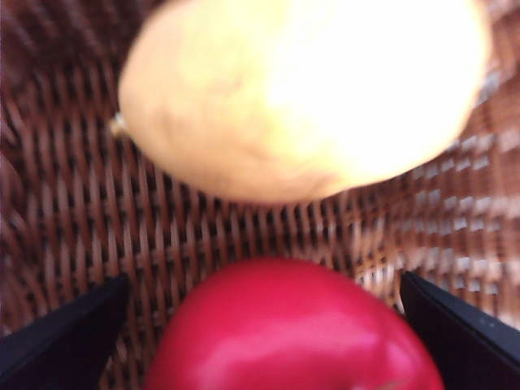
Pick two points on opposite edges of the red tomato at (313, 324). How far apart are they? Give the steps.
Actual size ≈ 5.8 cm
Edge pixels: (169, 324), (406, 324)
Apparent size = 406 − 169 = 237 px
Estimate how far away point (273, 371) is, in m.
0.075
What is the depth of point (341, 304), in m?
0.085
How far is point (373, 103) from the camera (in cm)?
8.2
